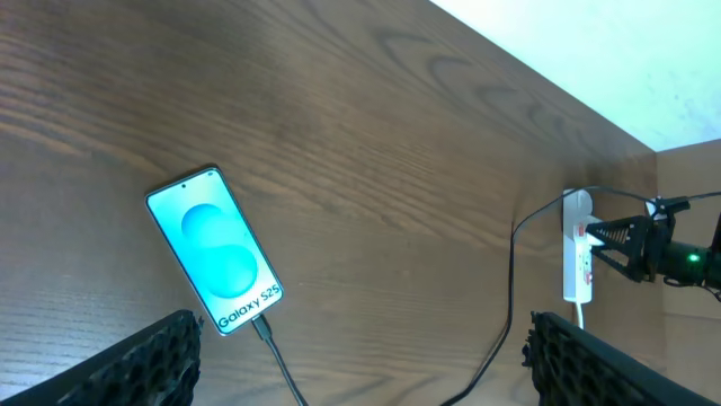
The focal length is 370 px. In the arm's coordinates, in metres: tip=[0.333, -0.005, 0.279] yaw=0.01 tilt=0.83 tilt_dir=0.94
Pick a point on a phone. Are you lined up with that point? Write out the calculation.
Phone: pixel (194, 209)
Going straight down, the gripper lands at: (190, 284)
Error right in the image ≈ -0.002 m
Error up in the image ≈ 0.068 m
Image right, in the arm's axes = (cos(yaw), sin(yaw)) = (cos(0.01), sin(0.01)) = (1.000, 0.010)
Image up, in the arm's axes = (-sin(yaw), cos(yaw)) = (-0.010, 1.000)
Move = error right × image right + error up × image up = -0.002 × (1.000, 0.010) + 0.068 × (-0.010, 1.000) = (-0.003, 0.068) m
New position = tip + move = (0.333, -0.005) + (-0.003, 0.068) = (0.330, 0.063) m
Length of the move = √((-0.003)² + 0.068²) = 0.068 m
Lined up (within 0.02 m)? 0.068 ≥ 0.02, so no
